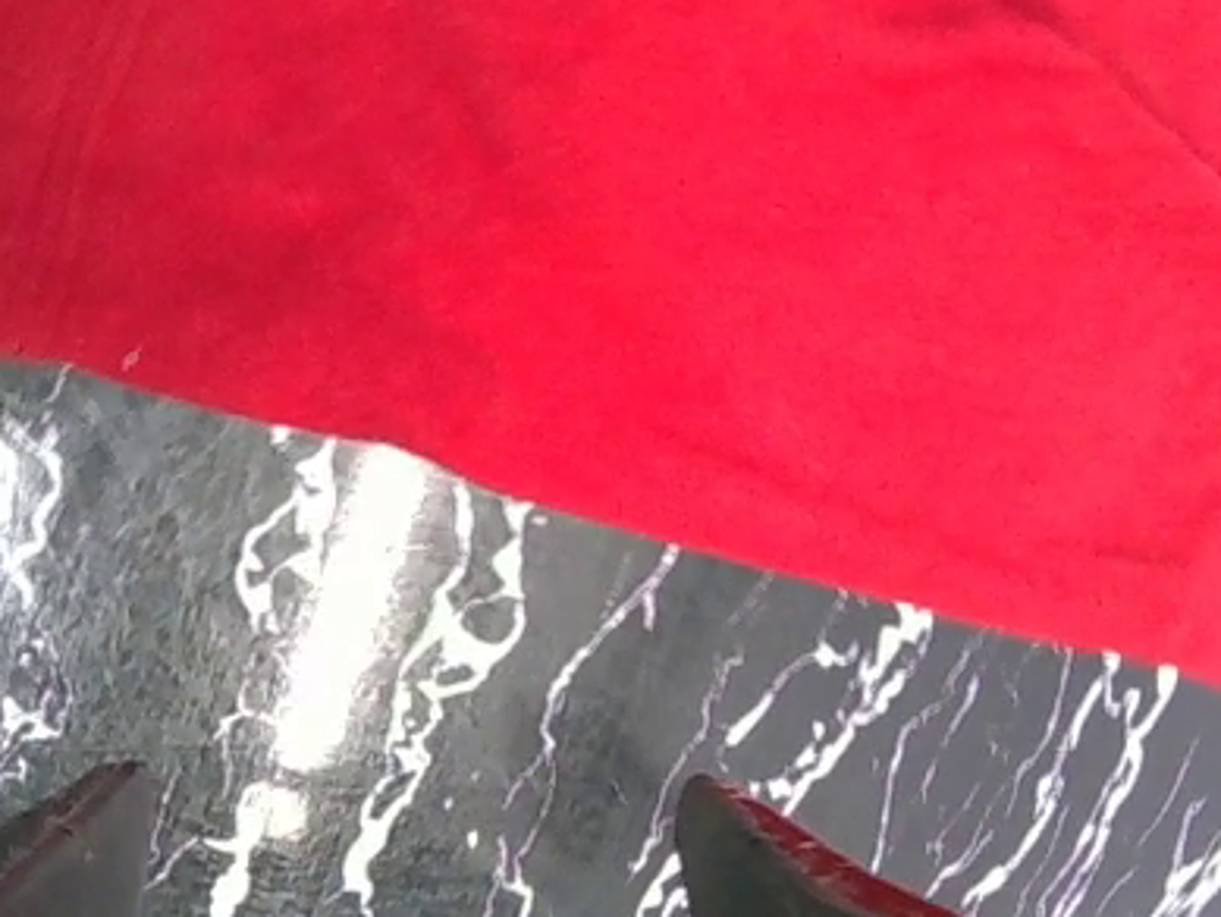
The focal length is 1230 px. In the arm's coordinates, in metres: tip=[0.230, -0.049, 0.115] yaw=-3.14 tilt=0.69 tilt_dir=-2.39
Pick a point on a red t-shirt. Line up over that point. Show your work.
Red t-shirt: at (676, 255)
Going straight down, the gripper lands at: (136, 546)
Offset right in the picture ~ 0.119 m
Offset up in the picture ~ 0.048 m
Picture right, in the arm's axes = (cos(yaw), sin(yaw)) = (cos(-3.14), sin(-3.14)) = (-1.000, -0.002)
Picture up, in the arm's axes = (-sin(yaw), cos(yaw)) = (0.002, -1.000)
Move = offset right * picture right + offset up * picture up = 0.119 * (-1.000, -0.002) + 0.048 * (0.002, -1.000) = (-0.119, -0.048) m
Goal = tip + move = (0.230, -0.049) + (-0.119, -0.048) = (0.111, -0.097) m
Distance to move = sqrt((-0.119)**2 + (-0.048)**2) = 0.128 m
Lined up to begin with (within 0.02 m)? 0.128 >= 0.02, so no
